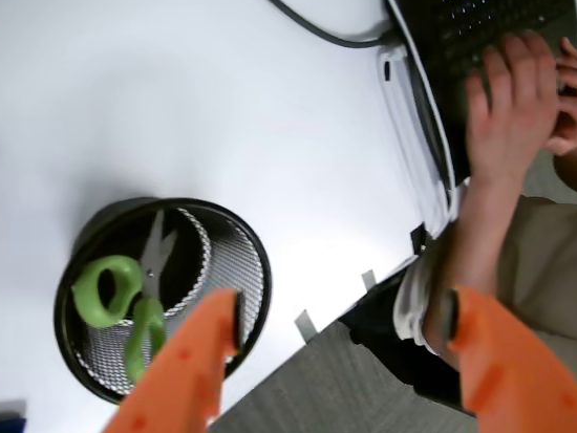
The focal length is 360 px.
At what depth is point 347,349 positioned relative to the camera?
1.325 m

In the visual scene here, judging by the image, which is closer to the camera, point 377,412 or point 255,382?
point 255,382

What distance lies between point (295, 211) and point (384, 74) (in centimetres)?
15.0

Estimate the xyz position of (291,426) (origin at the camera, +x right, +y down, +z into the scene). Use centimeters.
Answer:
(0.9, 73.0, 126.1)

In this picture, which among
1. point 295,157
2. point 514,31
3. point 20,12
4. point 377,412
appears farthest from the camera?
point 377,412

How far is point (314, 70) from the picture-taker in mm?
297

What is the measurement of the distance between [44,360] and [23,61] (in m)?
0.177

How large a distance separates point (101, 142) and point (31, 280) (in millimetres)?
92

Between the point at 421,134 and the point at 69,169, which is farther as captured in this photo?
the point at 421,134

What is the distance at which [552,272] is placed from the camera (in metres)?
0.503

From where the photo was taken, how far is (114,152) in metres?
0.227

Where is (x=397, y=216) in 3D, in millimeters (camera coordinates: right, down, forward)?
(112, 0, 370)

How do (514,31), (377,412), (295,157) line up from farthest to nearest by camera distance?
(377,412) > (514,31) > (295,157)

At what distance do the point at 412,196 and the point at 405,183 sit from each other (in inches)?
0.73

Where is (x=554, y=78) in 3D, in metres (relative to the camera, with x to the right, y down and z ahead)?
(0.243, -0.127, 0.328)

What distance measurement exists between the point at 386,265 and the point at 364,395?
121.6cm

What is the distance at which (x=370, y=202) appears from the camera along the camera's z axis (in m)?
0.348

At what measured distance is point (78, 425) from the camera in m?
0.232

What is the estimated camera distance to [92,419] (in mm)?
237

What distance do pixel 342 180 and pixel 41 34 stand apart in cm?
24.0

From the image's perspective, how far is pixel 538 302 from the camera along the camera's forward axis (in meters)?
0.490

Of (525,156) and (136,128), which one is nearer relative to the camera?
(136,128)

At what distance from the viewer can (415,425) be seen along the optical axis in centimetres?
152.6
